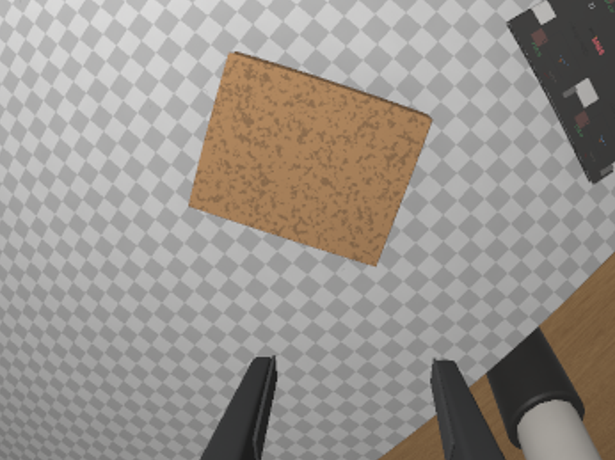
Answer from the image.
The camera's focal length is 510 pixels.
Input: Estimate depth: the box located at <306, 158>.
A) 0.19 m
B) 0.38 m
Output: B) 0.38 m
Input: Which sits in front relative to the camera, the spot at pixel <368, 452> or the spot at pixel <544, 214>?
A) the spot at pixel <544, 214>
B) the spot at pixel <368, 452>
Output: A) the spot at pixel <544, 214>
Input: At what distance from the camera does the spot at pixel <132, 160> appear?
A) 0.20 m
B) 0.95 m
C) 2.08 m
D) 0.43 m
Output: D) 0.43 m
Input: Where along the depth axis is the spot at pixel <317, 267>, counting from the camera?
A) 1.61 m
B) 0.85 m
C) 0.45 m
D) 0.24 m
Output: C) 0.45 m
Input: How far off is the spot at pixel <475, 219> from whoever took this picture?
A) 0.28 m
B) 0.62 m
C) 0.19 m
D) 0.42 m
Output: D) 0.42 m
